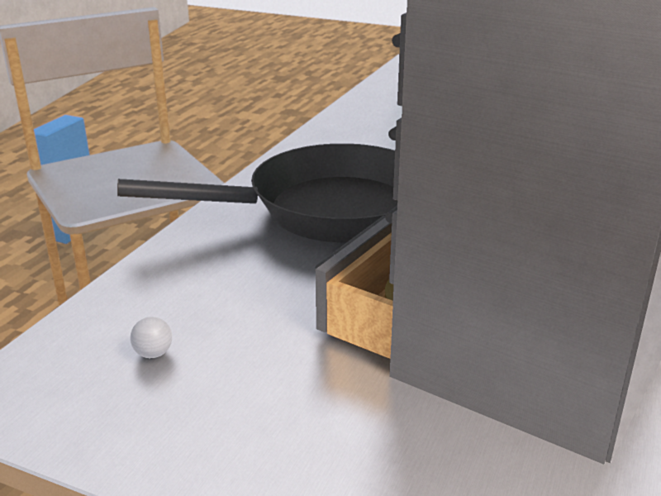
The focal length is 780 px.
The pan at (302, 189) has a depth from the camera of 108.2 centimeters.
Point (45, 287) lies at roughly 247.9 centimeters from the camera.
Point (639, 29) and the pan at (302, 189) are 64.6 centimeters apart.
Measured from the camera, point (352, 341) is 76.1 centimeters away.
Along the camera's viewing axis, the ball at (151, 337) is 73.2 centimeters out.
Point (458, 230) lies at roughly 61.9 centimeters from the camera.
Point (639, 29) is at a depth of 48.1 centimeters.
